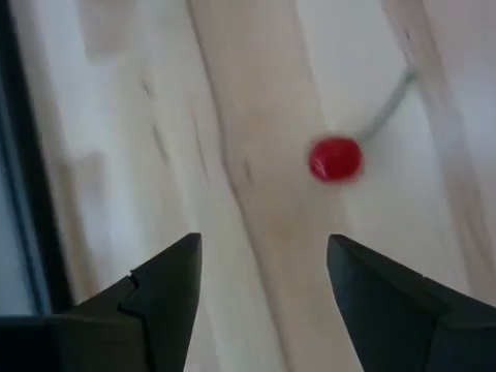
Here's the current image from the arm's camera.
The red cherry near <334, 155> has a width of 24 millimetres.
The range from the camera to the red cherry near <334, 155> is 147 millimetres.
